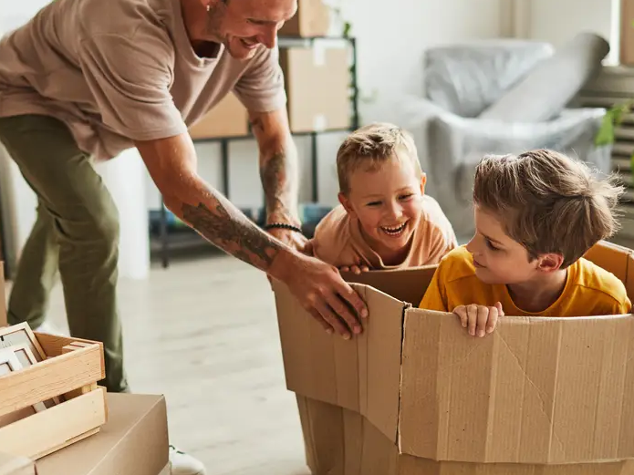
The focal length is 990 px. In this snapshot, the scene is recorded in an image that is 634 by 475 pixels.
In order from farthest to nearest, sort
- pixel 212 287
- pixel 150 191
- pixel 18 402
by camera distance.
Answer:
pixel 150 191
pixel 212 287
pixel 18 402

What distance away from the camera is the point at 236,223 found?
182 centimetres

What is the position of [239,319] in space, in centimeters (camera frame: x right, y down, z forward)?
(-26, 28, 332)

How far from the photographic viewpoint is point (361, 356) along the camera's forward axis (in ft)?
5.42

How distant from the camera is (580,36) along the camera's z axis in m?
4.66

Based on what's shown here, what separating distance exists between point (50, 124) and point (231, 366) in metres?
0.98

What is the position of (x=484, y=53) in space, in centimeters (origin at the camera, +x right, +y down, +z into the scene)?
(79, -87, 472)

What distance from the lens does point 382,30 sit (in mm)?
5016

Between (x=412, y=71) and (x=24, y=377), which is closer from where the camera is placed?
(x=24, y=377)

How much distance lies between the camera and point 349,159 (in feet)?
6.44

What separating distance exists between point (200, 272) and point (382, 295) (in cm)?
257

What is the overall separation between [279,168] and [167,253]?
2.05 m

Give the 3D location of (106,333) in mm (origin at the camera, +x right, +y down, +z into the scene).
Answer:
(-473, 215, 2187)

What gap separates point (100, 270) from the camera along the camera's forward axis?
216cm

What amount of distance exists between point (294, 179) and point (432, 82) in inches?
101

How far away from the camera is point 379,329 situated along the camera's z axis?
156 centimetres

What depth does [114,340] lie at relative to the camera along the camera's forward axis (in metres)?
2.20

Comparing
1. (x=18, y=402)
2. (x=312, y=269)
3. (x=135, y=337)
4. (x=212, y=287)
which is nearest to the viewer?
(x=18, y=402)

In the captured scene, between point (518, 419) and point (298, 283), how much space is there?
17.5 inches

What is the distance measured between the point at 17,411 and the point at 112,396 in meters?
0.24

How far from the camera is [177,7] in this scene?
1.93 m

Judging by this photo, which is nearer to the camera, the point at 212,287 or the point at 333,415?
the point at 333,415

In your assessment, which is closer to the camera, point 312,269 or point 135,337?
point 312,269
